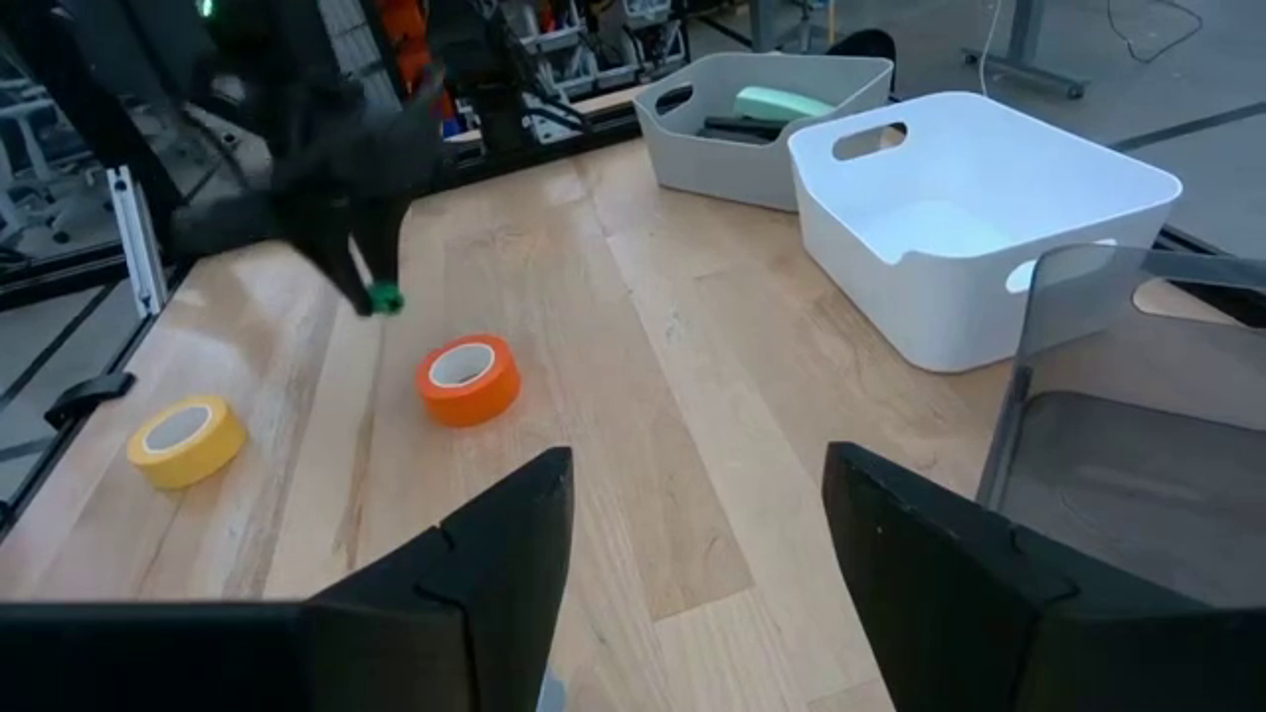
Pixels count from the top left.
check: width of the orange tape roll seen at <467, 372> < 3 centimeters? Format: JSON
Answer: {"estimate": false}
